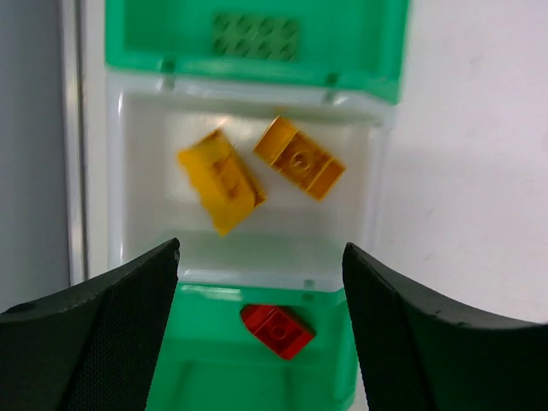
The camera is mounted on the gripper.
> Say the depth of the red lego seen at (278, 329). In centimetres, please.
Maybe 27.3 centimetres.
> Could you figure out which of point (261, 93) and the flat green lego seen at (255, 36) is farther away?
The farther one is the flat green lego seen at (255, 36).
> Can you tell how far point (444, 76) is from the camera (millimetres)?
About 257 millimetres.
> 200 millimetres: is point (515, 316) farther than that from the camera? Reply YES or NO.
YES
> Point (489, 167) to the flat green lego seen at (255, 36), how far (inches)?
Around 8.4 inches.
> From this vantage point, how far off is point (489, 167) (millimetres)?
271 millimetres from the camera.
